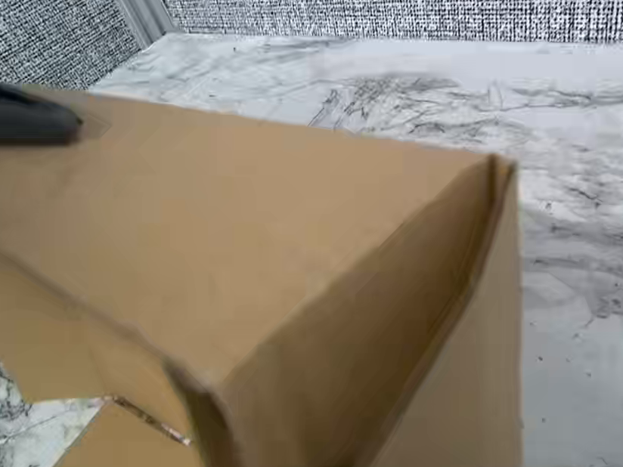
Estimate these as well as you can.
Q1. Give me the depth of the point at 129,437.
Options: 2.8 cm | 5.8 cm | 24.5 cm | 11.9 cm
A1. 24.5 cm

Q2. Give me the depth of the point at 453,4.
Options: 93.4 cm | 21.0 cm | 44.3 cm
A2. 44.3 cm

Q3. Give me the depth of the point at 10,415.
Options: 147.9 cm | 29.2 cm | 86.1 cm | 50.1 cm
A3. 29.2 cm

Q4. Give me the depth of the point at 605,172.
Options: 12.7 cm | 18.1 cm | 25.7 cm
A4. 25.7 cm

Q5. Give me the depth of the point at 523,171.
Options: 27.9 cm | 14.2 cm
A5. 27.9 cm

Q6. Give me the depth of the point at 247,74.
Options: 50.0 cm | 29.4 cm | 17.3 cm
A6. 50.0 cm

